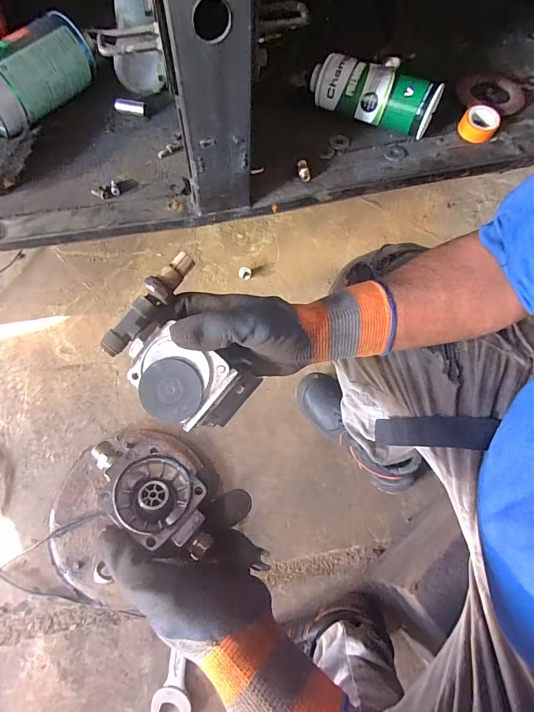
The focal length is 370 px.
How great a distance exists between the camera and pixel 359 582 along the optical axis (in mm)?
664

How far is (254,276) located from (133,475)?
0.701m

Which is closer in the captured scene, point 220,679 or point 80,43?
point 220,679

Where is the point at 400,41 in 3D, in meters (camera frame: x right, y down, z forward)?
(0.230, -0.547, 0.687)

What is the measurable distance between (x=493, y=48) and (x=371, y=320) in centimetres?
68.1

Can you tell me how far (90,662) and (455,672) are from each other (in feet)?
1.892

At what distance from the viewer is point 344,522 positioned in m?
0.704

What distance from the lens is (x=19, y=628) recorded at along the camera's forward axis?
1.958 ft

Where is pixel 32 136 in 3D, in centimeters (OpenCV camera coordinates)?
(-32.2, -30.0, 50.3)

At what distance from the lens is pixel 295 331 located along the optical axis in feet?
0.968

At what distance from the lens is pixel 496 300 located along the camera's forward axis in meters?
0.326

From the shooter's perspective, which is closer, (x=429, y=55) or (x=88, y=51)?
(x=88, y=51)

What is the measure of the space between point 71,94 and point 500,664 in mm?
842

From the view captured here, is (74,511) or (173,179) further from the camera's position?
(74,511)

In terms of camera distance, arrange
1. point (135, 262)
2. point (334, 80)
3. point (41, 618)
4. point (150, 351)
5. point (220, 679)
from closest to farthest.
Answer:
point (220, 679) → point (150, 351) → point (334, 80) → point (41, 618) → point (135, 262)

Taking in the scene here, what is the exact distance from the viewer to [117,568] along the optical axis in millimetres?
226

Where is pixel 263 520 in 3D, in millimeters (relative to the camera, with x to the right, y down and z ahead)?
(-8, 316, 704)

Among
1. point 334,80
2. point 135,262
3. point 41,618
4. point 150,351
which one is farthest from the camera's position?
point 135,262

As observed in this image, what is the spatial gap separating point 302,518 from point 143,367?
0.537 metres

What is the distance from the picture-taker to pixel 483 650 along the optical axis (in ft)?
1.090

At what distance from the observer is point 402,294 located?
322 millimetres

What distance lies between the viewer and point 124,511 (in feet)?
0.867

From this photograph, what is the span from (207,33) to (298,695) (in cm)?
47.4
